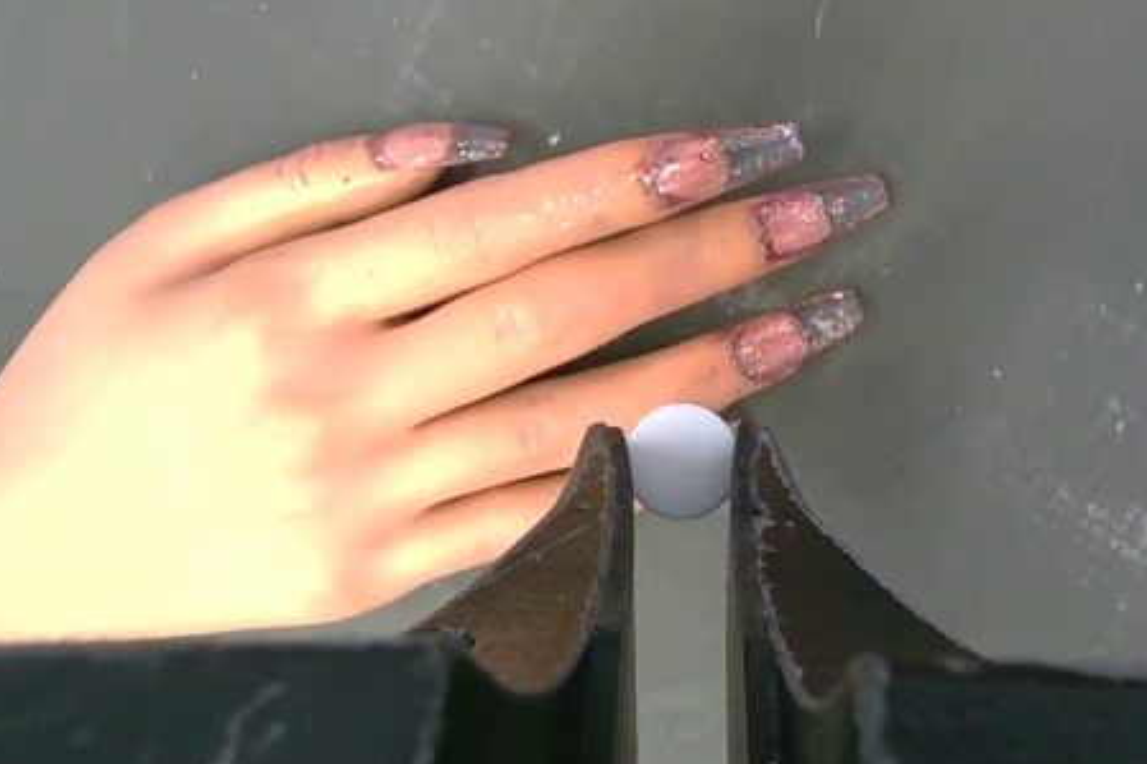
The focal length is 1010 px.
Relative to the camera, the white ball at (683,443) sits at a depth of 5.2 in.
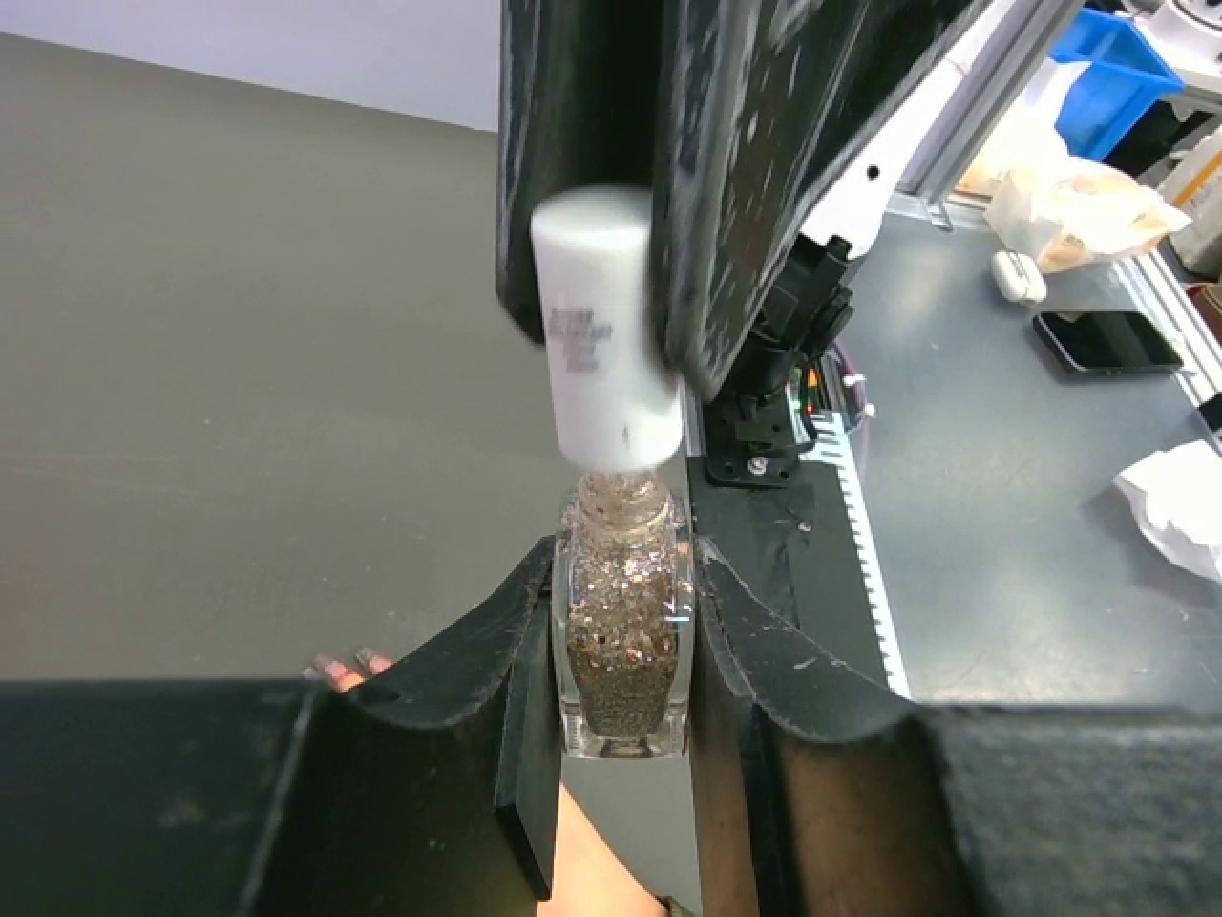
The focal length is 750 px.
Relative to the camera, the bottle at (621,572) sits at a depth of 4.1 in.
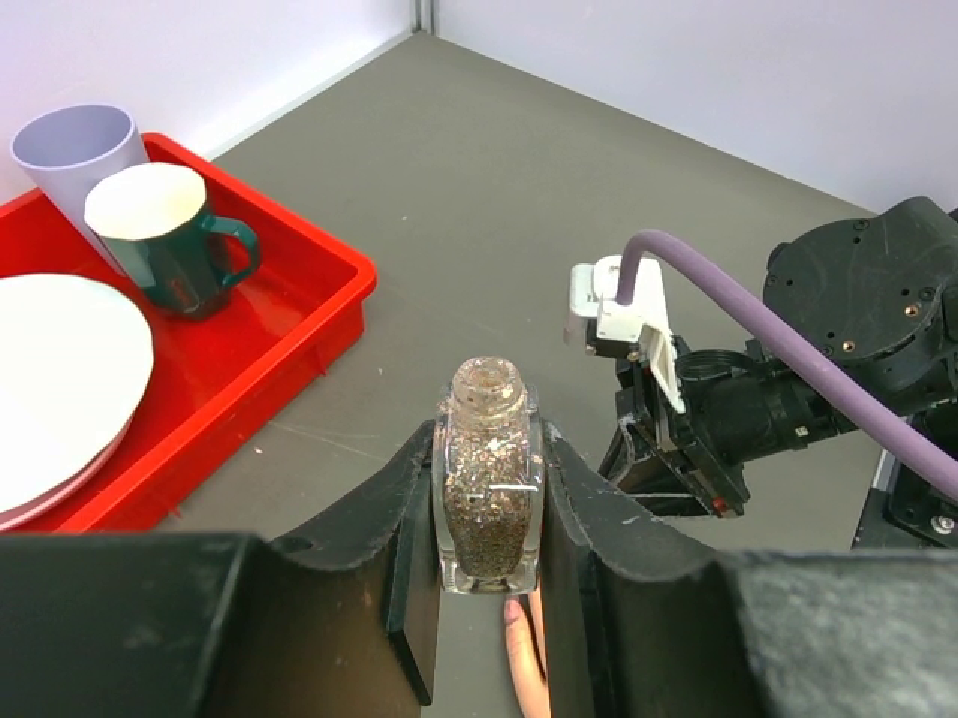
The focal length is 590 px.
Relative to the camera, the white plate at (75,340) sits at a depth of 17.8 in.
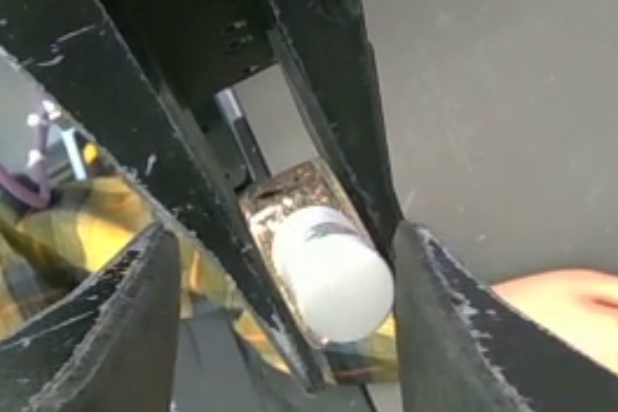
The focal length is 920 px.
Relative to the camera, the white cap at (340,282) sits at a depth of 6.7 in.
